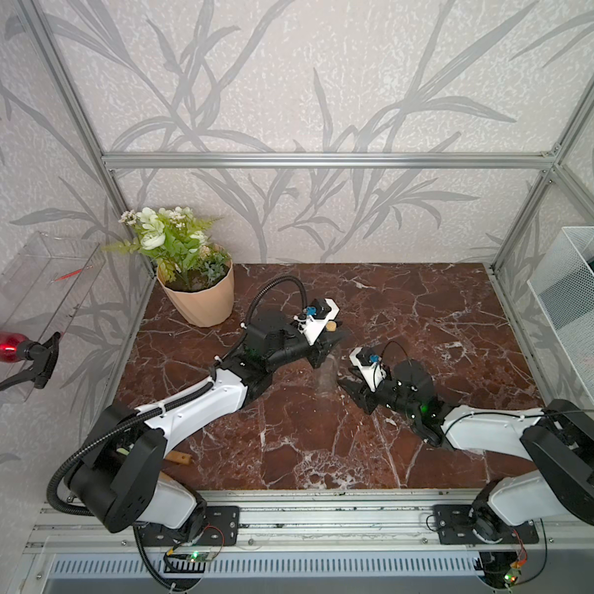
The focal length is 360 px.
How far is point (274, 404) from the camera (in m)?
0.923
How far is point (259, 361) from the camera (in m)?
0.652
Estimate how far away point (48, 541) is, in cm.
73.7
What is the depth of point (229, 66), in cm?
81.5
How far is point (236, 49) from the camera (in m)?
0.788
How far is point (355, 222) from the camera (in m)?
1.145
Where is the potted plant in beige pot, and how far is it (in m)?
(196, 275), 1.037 m
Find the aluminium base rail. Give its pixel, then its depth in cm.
(253, 521), 76.6 cm
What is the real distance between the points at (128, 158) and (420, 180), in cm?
79.3
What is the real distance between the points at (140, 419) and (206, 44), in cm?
76.8
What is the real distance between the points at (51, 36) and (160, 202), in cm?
42.4
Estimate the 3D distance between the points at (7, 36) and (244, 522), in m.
1.062
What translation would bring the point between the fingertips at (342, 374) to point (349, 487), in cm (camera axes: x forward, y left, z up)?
-5.8, -1.0, -23.5
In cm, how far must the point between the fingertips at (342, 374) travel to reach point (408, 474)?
26.2
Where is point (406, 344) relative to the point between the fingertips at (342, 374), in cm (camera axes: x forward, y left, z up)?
17.8, -19.7, 4.8
